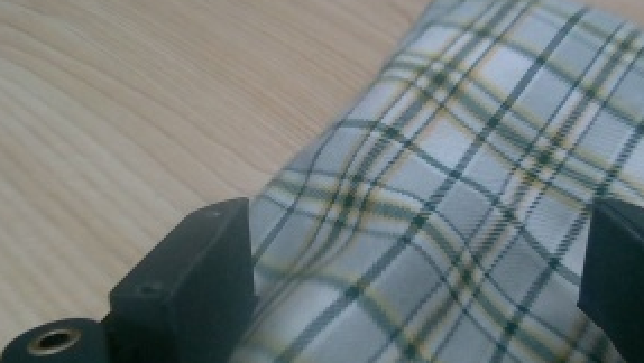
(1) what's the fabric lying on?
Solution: The fabric is lying on a light wood-grain surface.
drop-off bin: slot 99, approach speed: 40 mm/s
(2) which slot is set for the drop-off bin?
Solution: slot 99
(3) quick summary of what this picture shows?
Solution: A wrist-camera view of a plaid fabric item on a light wood-look surface, with dark gripper fingers at the lower edges.
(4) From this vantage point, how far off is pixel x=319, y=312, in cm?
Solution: 12.0cm
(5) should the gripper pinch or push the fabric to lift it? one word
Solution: Pinch
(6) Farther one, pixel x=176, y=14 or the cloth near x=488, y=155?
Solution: pixel x=176, y=14
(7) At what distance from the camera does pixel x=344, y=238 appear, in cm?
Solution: 13.5cm
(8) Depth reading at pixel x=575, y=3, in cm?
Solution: 19.4cm
